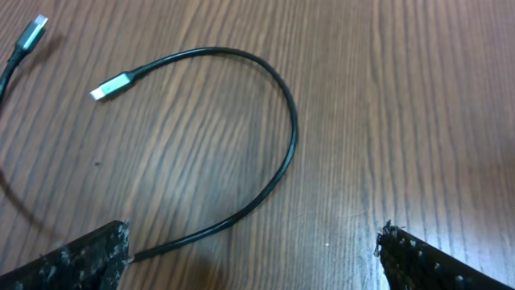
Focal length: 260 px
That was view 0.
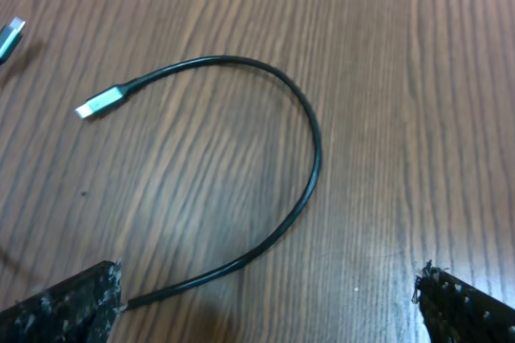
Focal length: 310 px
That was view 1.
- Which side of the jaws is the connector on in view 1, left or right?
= left
